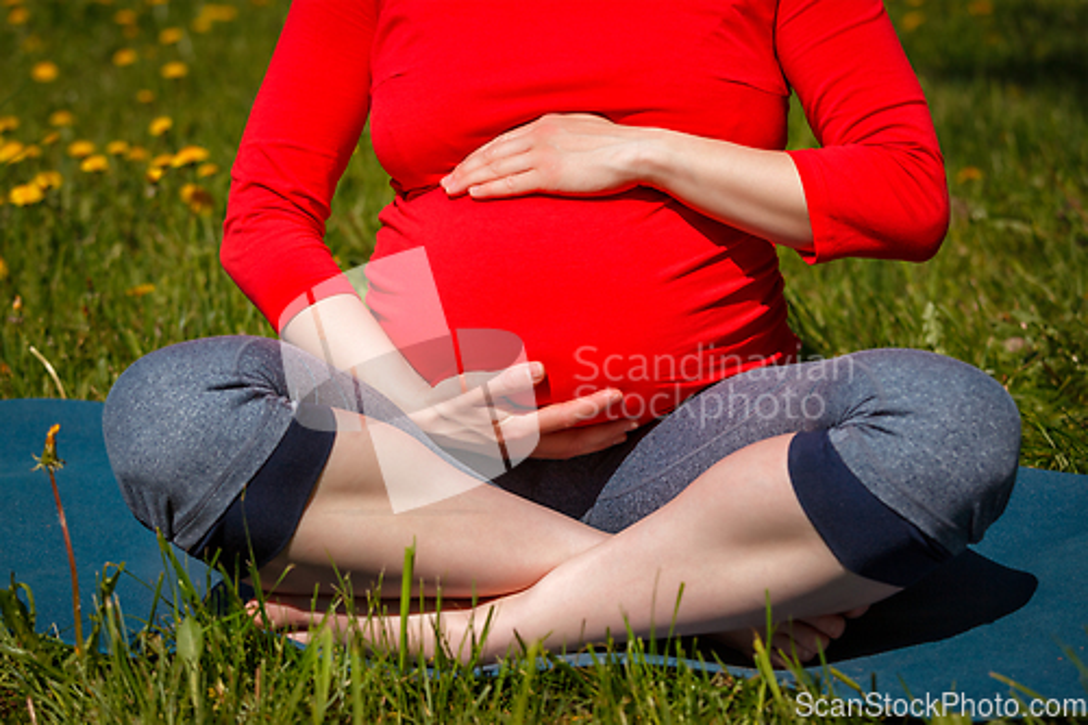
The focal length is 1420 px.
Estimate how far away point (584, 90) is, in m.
1.231
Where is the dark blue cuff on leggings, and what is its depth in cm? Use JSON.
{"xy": [275, 495], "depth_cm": 112.6}
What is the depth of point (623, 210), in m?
1.200
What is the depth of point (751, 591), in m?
1.131
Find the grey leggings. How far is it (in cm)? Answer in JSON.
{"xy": [849, 449], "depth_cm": 109.3}
